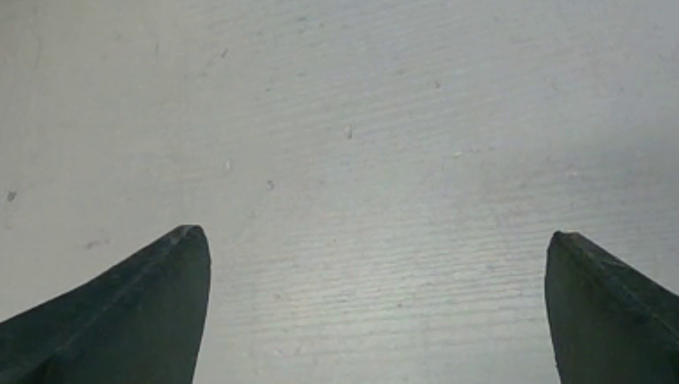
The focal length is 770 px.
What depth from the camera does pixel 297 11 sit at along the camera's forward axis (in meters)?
0.320

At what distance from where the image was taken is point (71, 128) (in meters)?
0.354

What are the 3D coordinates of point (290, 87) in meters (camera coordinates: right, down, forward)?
(-0.019, -0.043, 0.314)

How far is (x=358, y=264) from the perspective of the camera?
0.286 metres

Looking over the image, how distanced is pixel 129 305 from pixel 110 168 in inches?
9.68

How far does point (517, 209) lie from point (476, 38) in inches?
2.69

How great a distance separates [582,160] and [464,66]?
0.188ft

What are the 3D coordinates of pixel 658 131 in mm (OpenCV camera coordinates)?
(108, -20, 253)

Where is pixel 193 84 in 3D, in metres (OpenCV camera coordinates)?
(-0.062, -0.047, 0.333)

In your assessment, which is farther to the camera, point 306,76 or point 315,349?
point 306,76

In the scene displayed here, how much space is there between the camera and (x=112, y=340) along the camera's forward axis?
9.9cm

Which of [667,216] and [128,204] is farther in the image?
[128,204]

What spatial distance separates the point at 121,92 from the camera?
347 millimetres

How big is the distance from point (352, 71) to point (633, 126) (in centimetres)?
11.0

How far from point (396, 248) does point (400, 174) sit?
0.091 feet

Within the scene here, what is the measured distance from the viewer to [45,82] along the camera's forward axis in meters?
0.366

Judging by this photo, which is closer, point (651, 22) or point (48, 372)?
point (48, 372)

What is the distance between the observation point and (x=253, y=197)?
30.9 cm

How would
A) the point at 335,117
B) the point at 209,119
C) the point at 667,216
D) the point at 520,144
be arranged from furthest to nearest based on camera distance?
the point at 209,119, the point at 335,117, the point at 520,144, the point at 667,216

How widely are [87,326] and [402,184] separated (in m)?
0.198

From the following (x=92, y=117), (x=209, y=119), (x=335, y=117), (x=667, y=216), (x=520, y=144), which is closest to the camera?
(x=667, y=216)

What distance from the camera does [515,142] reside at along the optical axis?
0.272 meters

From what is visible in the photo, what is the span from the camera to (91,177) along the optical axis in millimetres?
343
